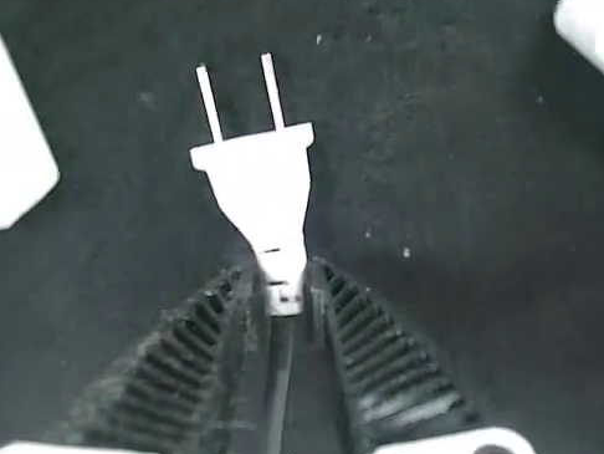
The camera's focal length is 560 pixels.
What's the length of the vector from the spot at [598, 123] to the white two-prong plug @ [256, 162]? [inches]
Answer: 3
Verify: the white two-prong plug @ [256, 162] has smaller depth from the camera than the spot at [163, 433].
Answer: no
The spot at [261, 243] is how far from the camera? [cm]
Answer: 12
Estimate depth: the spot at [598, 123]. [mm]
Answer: 114
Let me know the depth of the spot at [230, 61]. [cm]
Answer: 11
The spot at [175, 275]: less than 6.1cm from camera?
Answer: no
